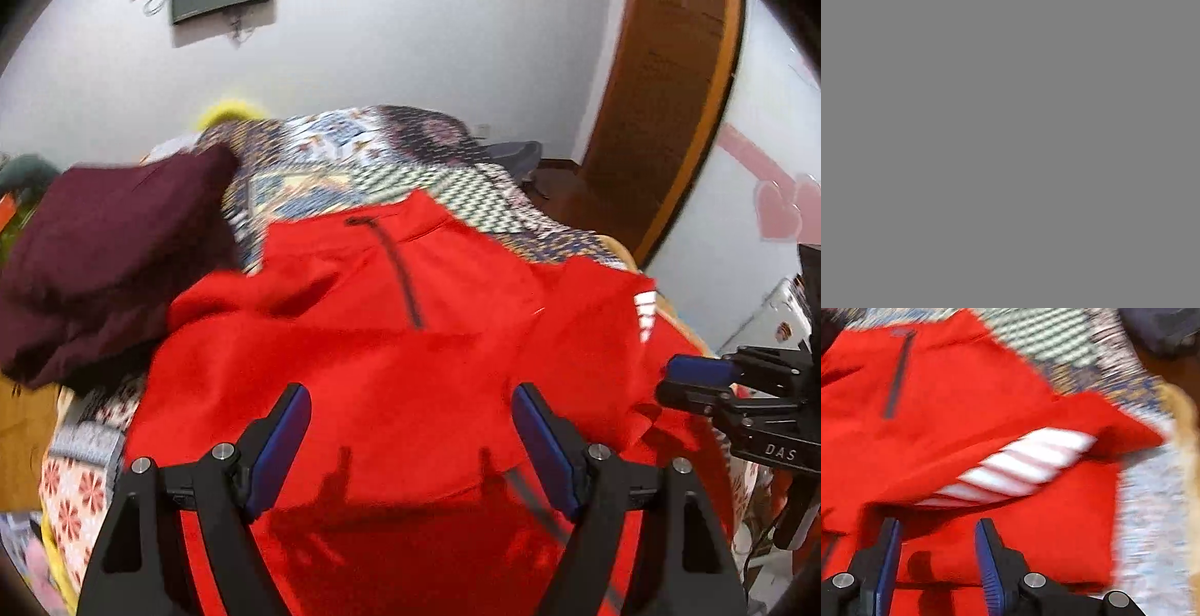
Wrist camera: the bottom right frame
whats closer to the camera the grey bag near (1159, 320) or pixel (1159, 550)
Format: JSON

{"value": "pixel (1159, 550)"}

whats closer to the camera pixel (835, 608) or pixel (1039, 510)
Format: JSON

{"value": "pixel (835, 608)"}

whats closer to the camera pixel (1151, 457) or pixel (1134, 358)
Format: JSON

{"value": "pixel (1151, 457)"}

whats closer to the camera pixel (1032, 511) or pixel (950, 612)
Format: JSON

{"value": "pixel (950, 612)"}

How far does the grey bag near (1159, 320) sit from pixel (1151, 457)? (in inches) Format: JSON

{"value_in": 46.4}

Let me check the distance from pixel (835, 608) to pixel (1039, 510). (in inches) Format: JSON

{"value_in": 4.5}

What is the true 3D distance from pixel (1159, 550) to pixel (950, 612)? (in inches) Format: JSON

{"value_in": 5.4}

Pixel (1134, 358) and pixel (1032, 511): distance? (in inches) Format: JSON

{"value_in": 15.2}

